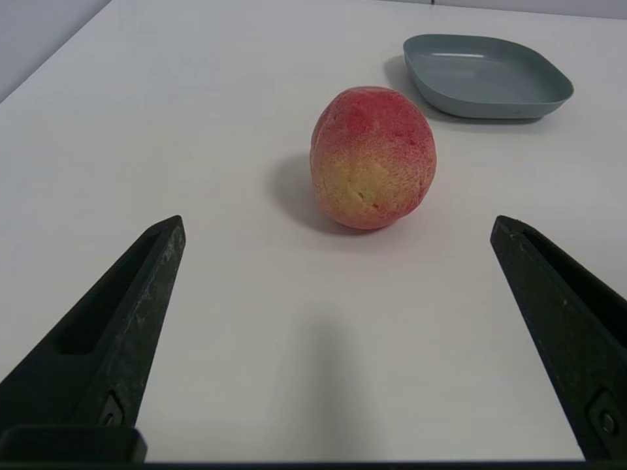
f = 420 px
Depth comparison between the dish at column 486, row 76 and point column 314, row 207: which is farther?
the dish at column 486, row 76

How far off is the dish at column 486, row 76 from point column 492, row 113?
around 0.089 m

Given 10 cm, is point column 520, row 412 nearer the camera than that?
nope

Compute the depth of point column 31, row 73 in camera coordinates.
around 0.364 m

